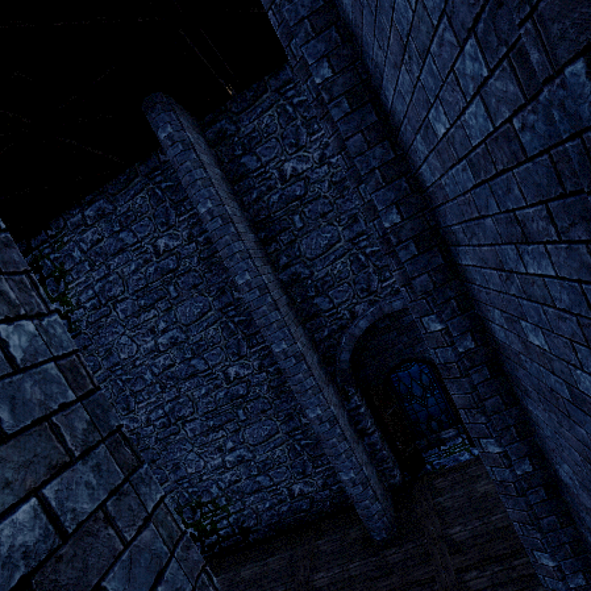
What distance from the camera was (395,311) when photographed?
31.3 ft

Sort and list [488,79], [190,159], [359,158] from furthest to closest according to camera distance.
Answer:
[190,159] → [359,158] → [488,79]

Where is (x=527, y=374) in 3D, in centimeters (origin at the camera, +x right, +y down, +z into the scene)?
(189, 66, 342)

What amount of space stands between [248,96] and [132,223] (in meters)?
3.91

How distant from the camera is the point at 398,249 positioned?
4.31 meters

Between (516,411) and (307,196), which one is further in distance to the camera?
(307,196)

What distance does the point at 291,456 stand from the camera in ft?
33.9

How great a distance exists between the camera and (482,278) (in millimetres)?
3435

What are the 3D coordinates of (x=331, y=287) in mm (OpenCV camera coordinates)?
(808, -137, 9761)

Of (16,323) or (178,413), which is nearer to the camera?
(16,323)

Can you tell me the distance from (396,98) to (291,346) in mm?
5462

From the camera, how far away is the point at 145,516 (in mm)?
1617

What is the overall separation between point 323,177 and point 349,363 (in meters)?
4.23

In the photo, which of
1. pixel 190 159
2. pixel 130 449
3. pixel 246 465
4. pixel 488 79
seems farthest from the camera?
pixel 246 465

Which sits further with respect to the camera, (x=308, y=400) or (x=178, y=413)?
(x=178, y=413)

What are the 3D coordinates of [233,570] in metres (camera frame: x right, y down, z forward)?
(-1.57, 6.99, 9.93)

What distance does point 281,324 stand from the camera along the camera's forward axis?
826 cm

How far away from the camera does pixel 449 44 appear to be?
2.11 m

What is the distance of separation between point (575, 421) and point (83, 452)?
294 centimetres

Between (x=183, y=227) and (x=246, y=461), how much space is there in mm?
6068

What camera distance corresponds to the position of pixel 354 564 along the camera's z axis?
817cm

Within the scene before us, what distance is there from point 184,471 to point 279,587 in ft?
12.7

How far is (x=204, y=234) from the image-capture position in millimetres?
10084
